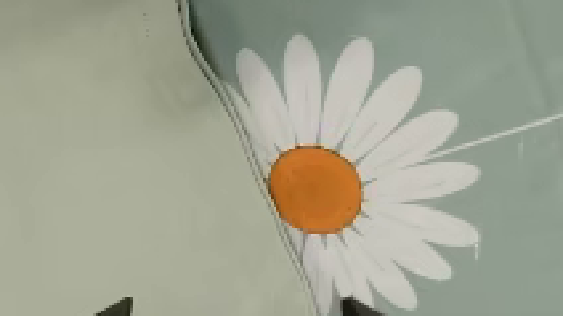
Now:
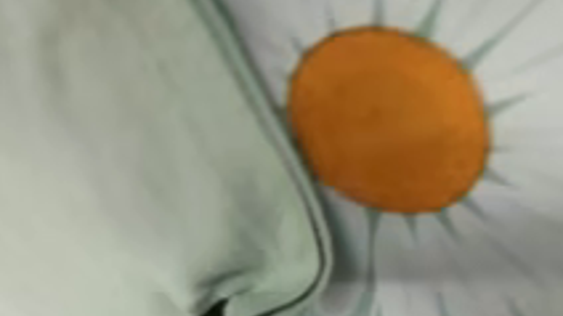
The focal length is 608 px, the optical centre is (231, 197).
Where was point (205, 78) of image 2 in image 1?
[228, 143]
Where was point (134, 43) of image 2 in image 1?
[189, 121]
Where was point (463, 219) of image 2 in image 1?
[357, 224]
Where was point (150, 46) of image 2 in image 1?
[198, 123]
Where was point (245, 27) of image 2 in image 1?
[257, 119]
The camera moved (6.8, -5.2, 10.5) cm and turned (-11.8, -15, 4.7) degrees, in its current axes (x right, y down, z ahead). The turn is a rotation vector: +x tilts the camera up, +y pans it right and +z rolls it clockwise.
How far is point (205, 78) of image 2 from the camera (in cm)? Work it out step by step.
In image 1: (228, 143)
Lens distortion: small
Corrected for the turn = (228, 143) rotated by (11.8, 15, -4.7) degrees = (384, 1)
Parallax in x = 384 - 205 = 179 px
Pixels from centre = 384 - 231 = 153 px
Depth = (focal length · move right - pixels from centre · move ahead) / parallax = (608 · 6.8 - 153 · 10.5) / 179 = (4134.4 - 1606.5) / 179 = 2527.9 / 179 = 14.1 cm
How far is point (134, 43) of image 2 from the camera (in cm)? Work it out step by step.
In image 1: (189, 121)
Lens distortion: small
Corrected for the turn = (189, 121) rotated by (11.8, 15, -4.7) degrees = (340, -17)
Parallax in x = 340 - 134 = 206 px
Pixels from centre = 340 - 231 = 109 px
Depth = (focal length · move right - pixels from centre · move ahead) / parallax = (608 · 6.8 - 109 · 10.5) / 206 = (4134.4 - 1144.5) / 206 = 2989.9 / 206 = 14.5 cm
